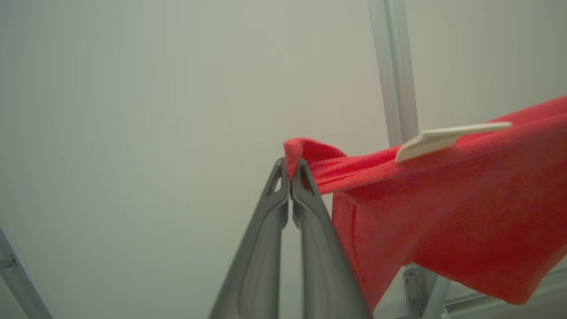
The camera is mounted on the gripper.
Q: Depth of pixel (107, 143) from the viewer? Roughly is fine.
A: approx. 372 mm
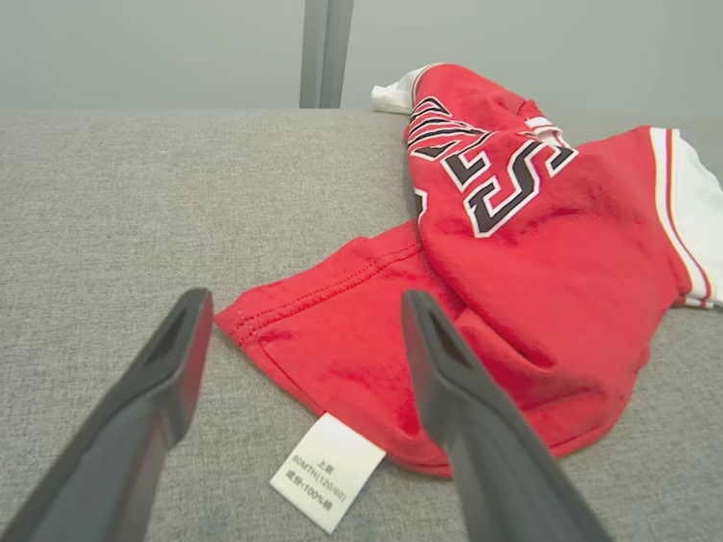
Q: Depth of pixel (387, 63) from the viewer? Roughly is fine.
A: approx. 681 mm
